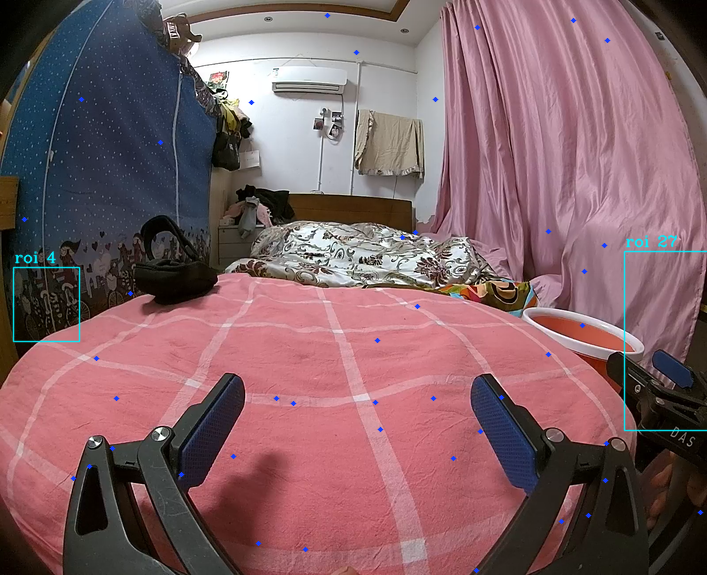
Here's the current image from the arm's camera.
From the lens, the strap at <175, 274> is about 26.1 cm away.
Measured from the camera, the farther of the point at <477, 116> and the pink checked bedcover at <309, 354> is the point at <477, 116>.
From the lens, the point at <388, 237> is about 179.3 cm away.
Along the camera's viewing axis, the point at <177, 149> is 101.6 cm out.
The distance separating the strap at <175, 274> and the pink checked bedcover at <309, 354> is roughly 19.5 cm.
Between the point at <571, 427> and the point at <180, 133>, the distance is 170.6 cm.
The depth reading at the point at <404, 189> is 276.1 cm.
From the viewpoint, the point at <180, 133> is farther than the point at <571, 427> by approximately 88.3 cm.
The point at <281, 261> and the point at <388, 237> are 93.4 cm apart.
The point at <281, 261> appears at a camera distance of 106.8 cm.
